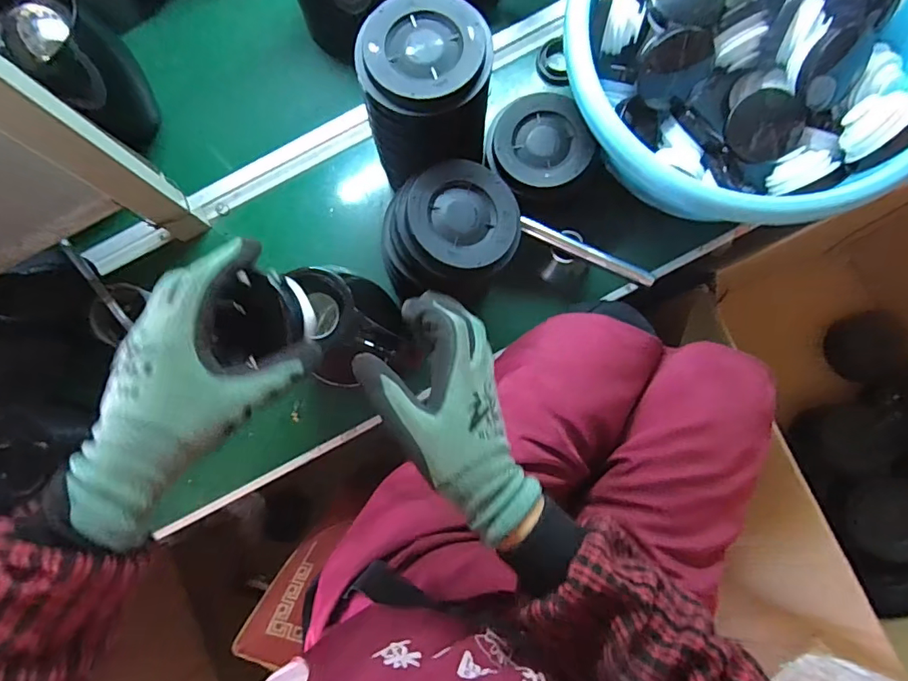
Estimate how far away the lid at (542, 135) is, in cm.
53.6
